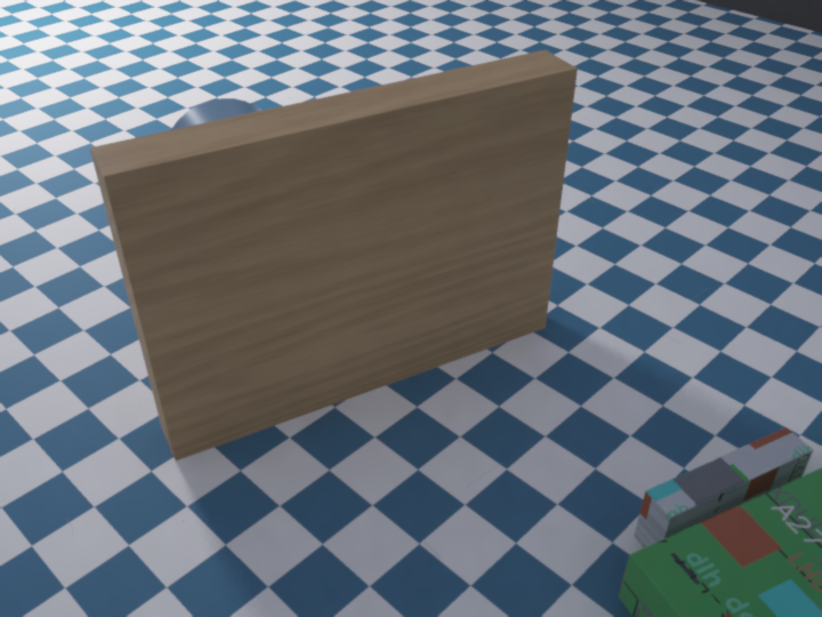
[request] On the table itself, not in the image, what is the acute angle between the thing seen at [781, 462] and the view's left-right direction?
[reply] 27 deg.
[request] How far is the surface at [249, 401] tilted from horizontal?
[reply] 90 deg.
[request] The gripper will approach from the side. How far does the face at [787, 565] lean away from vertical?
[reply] 90 deg.
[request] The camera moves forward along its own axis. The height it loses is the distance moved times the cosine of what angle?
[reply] 52 deg.
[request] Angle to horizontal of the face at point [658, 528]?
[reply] 90 deg.
